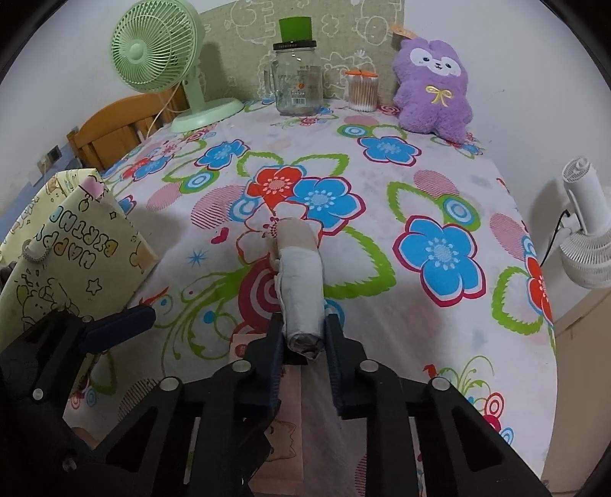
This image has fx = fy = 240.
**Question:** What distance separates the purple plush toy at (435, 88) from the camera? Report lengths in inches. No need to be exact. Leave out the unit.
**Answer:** 10

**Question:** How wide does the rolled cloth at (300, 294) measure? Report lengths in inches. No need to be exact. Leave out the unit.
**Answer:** 1

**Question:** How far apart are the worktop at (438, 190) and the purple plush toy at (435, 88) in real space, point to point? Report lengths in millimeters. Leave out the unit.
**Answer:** 206

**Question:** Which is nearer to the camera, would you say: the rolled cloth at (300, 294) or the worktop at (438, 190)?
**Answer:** rolled cloth

